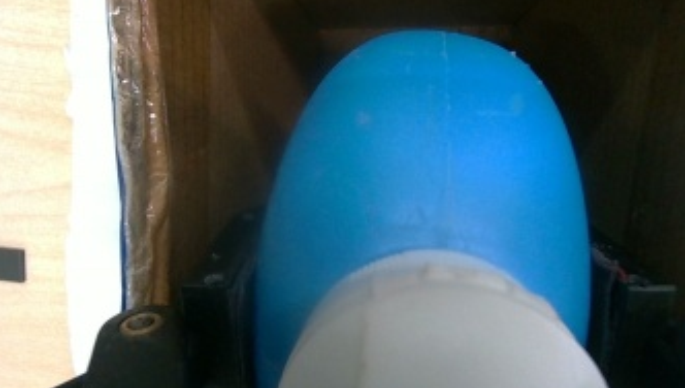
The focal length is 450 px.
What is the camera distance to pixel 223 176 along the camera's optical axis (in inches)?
3.50

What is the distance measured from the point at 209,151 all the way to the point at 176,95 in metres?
0.01

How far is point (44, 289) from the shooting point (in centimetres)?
26.8

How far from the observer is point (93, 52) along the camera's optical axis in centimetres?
23.1

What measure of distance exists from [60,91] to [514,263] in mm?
269

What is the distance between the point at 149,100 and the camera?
68 mm

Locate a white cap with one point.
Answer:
[442, 362]

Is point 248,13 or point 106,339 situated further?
point 248,13

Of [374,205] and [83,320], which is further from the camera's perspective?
[83,320]

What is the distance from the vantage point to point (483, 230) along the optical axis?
0.07 m

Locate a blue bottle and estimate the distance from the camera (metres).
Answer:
(426,176), 0.068 metres

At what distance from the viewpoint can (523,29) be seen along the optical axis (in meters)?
0.19

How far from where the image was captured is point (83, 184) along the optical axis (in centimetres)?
24.0

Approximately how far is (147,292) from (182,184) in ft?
0.06

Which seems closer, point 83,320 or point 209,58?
point 209,58

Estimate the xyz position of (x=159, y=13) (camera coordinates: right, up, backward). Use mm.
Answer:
(-26, 26, -65)

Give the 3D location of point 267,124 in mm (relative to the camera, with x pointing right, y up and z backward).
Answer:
(-21, 19, -125)

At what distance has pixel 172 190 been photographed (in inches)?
2.70

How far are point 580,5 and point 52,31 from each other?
261 millimetres
